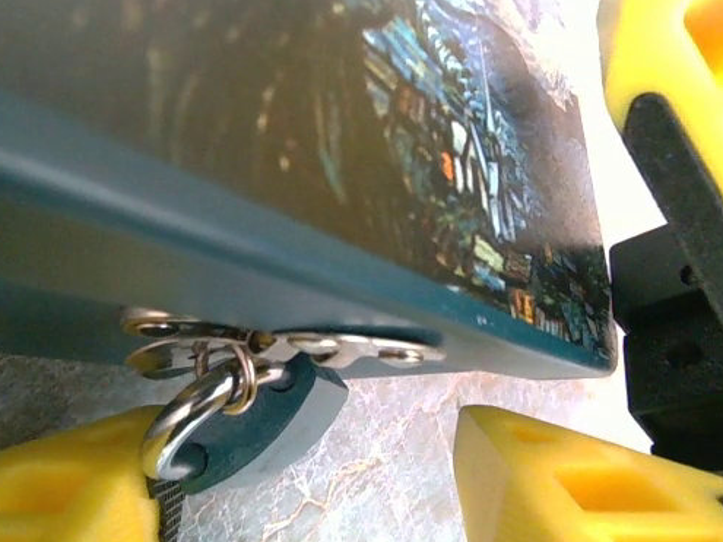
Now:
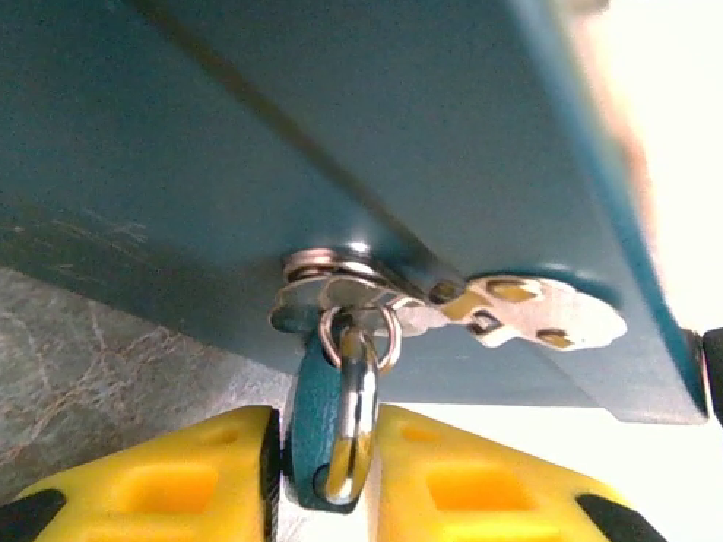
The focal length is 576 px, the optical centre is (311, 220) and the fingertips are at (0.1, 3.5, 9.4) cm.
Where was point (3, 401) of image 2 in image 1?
out of view
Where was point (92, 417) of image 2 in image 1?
[31, 369]
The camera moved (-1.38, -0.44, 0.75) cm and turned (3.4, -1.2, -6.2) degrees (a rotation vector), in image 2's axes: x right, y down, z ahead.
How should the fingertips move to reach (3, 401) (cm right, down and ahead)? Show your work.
Same point in image 1: out of view, so can't triangulate
Estimated depth: about 7.5 cm
Right of the camera = (x - centre x) * depth / focal length = (3 - 311) * 7.5 / 576 = -4.0 cm
Down from the camera = (y - centre y) * depth / focal length = (401 - 220) * 7.5 / 576 = 2.4 cm
From the fingertips = (right, down, depth) - fingertips = (-4.0, 2.4, 7.5) - (0.1, 3.5, 9.4) = (-4.1, -1.1, -1.9) cm
Would the fingertips close on that exact spot? no
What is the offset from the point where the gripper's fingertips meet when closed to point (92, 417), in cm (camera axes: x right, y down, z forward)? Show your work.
Same point in image 1: (31, 369)
Lens distortion: small
With the camera's turn undone = (31, 369) rotated by (-3.4, 1.2, 6.2) degrees = (25, 373)
Parallax in x = 25 - 92 = -67 px
Pixels from centre = 25 - 311 = -286 px
Depth = (focal length * move right - pixels from centre * move ahead) / parallax = (576 * (-1.38) - (-286) * 0.75) / (-67) = (-794.88 - (-214.5)) / (-67) = -580.38 / (-67) = 8.7 cm
Right of the camera = (x - centre x) * depth / focal length = (92 - 311) * 8.7 / 576 = -3.3 cm
Down from the camera = (y - centre y) * depth / focal length = (417 - 220) * 8.7 / 576 = 3.0 cm
From the fingertips = (right, down, depth) - fingertips = (-3.3, 3.0, 8.7) - (0.1, 3.5, 9.4) = (-3.4, -0.5, -0.7) cm
Would the fingertips close on that exact spot? maybe
